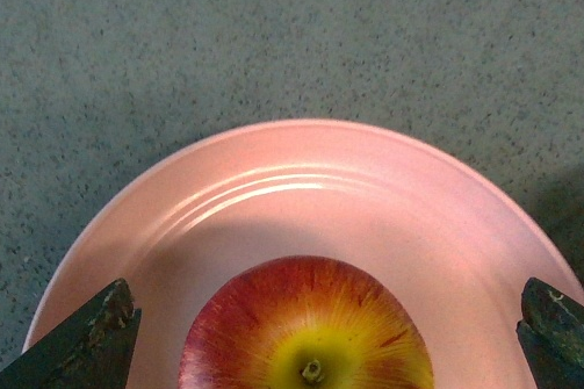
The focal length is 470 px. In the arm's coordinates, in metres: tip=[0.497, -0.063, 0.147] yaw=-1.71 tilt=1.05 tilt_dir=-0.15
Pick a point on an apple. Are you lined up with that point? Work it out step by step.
Apple: at (307, 366)
Spot straight below the gripper: (307, 315)
Gap right in the image ≈ 0.000 m
Gap up in the image ≈ -0.013 m
Image right, in the arm's axes = (cos(yaw), sin(yaw)) = (cos(-1.71), sin(-1.71)) = (-0.139, -0.990)
Image up, in the arm's axes = (-sin(yaw), cos(yaw)) = (0.990, -0.139)
Move = gap right × image right + gap up × image up = 0.000 × (-0.139, -0.990) + (-0.013) × (0.990, -0.139) = (-0.013, 0.002) m
Target = tip + move = (0.497, -0.063) + (-0.013, 0.002) = (0.484, -0.061) m
Distance to move = √((-0.013)² + 0.002²) = 0.013 m
Lined up (within 0.02 m)? 0.013 < 0.02, so yes
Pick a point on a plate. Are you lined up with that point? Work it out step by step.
Plate: at (302, 193)
Spot straight below the gripper: (307, 315)
Gap right in the image ≈ 0.005 m
Gap up in the image ≈ 0.068 m
Image right, in the arm's axes = (cos(yaw), sin(yaw)) = (cos(-1.71), sin(-1.71)) = (-0.139, -0.990)
Image up, in the arm's axes = (-sin(yaw), cos(yaw)) = (0.990, -0.139)
Move = gap right × image right + gap up × image up = 0.005 × (-0.139, -0.990) + 0.068 × (0.990, -0.139) = (0.067, -0.014) m
Target = tip + move = (0.497, -0.063) + (0.067, -0.014) = (0.564, -0.077) m
Distance to move = √(0.067² + (-0.014)²) = 0.068 m
Lined up (within 0.02 m)? 0.068 ≥ 0.02, so no
